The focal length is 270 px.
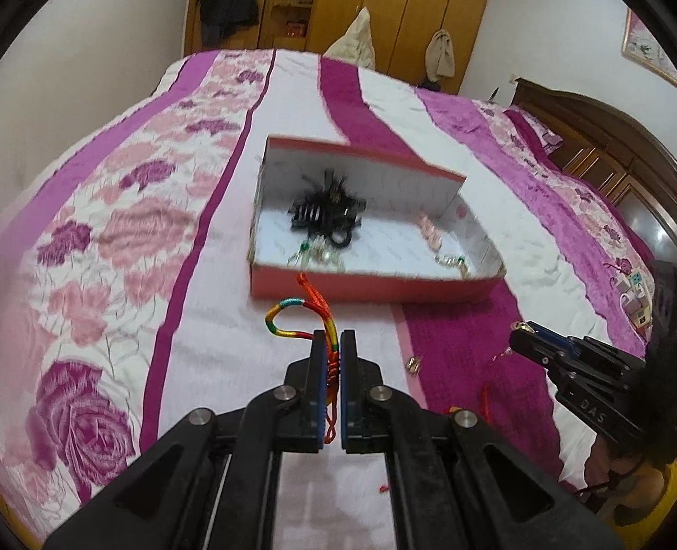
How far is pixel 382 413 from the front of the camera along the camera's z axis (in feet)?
0.220

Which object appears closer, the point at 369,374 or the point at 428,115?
the point at 369,374

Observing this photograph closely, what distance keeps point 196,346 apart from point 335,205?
200 millimetres

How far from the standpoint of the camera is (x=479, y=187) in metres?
0.537

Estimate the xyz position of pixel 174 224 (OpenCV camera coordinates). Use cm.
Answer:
(-18.7, -5.7, 26.7)

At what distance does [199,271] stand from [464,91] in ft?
9.721

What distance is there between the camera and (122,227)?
0.247m

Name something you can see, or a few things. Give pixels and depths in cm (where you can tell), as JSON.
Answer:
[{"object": "braided multicoloured cord bracelet", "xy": [302, 312]}, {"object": "pink floral bedspread", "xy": [115, 239], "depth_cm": 23.5}]

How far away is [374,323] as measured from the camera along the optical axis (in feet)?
0.805

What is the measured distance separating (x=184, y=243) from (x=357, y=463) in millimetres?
264

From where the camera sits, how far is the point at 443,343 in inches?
9.71

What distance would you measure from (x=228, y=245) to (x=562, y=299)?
1.645ft

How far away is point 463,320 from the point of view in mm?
272

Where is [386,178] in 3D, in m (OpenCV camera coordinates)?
(0.063, -0.126, 0.337)

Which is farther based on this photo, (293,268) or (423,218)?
(423,218)

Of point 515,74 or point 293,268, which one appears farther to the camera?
point 515,74

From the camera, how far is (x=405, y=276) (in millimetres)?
230

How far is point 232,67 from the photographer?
0.799 metres
